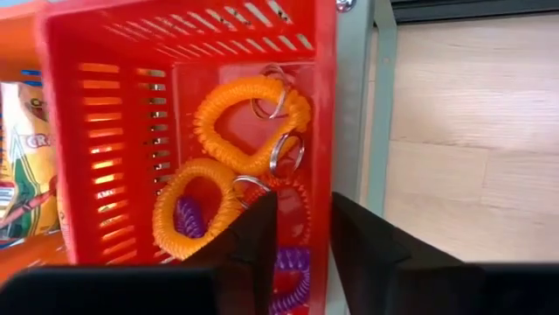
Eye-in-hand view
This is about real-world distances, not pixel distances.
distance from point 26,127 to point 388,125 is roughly 0.264 meters
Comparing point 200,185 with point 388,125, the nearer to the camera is point 200,185.
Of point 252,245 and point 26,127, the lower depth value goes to point 252,245.
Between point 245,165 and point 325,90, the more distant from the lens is point 245,165.
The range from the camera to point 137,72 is 0.156 meters.
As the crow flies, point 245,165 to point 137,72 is 0.080 meters.
